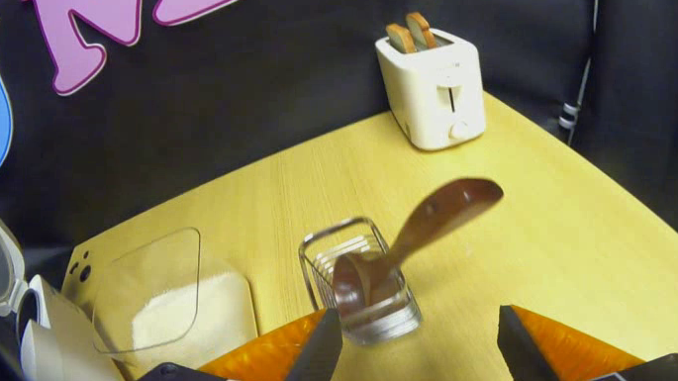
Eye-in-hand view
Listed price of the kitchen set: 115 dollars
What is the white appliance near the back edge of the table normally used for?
It is normally used for toasting slices of bread.
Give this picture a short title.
Brown Utensil in a Wire Holder
Depth-wise, which is further back, the yellow wooden table seen at [563, 250] or pixel [180, 26]? Use a full sentence.
Seen from the camera, of the yellow wooden table seen at [563, 250] and pixel [180, 26] the further one is pixel [180, 26].
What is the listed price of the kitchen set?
115 dollars
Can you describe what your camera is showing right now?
My gripper is above a light wooden table that holds a brown spoon-like utensil in a small metal wire holder, a white toaster with bread in it, and a clear container with white contents, against a dark backdrop.
Say the depth of the white toaster seen at [433, 86]. Use a full sentence.
The range from the camera to the white toaster seen at [433, 86] is 382 millimeters.
